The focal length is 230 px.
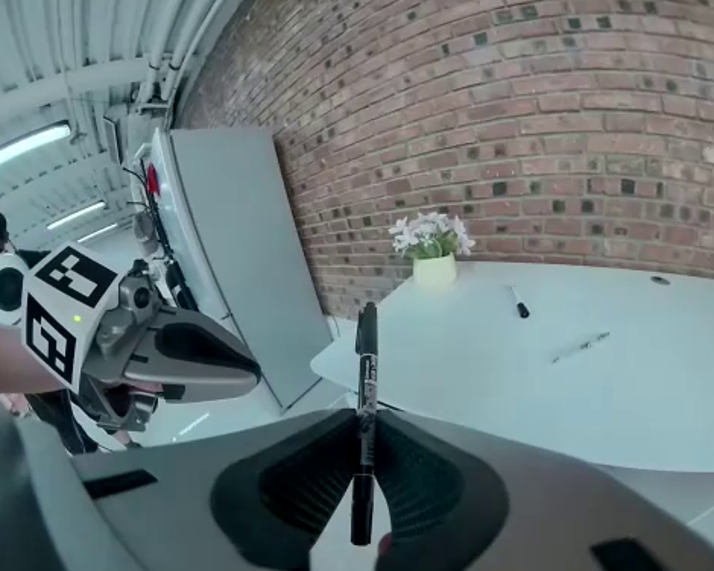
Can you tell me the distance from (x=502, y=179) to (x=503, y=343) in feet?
1.774

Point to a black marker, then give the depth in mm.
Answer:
(363, 397), 115 mm

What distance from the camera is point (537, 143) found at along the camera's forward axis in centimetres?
49.8

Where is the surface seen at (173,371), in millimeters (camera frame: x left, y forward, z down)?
(139, 142, 63)

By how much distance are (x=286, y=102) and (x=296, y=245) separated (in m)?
0.777

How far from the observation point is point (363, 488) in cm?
8.7

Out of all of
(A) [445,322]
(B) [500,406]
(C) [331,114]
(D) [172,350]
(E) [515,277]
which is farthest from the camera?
(C) [331,114]

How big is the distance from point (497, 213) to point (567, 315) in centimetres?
42.3

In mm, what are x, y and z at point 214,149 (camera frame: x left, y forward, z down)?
(647, 882, -622)

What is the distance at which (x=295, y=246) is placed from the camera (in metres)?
1.274

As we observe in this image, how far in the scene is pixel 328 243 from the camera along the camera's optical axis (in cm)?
123.6

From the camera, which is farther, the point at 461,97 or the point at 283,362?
the point at 283,362

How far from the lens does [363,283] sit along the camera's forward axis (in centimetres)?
118.5

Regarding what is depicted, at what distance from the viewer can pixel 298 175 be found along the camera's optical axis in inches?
46.22

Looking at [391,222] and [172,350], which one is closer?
[172,350]

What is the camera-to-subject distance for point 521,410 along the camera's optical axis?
227 millimetres

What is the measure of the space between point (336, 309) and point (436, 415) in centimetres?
119.6

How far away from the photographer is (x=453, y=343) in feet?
1.264
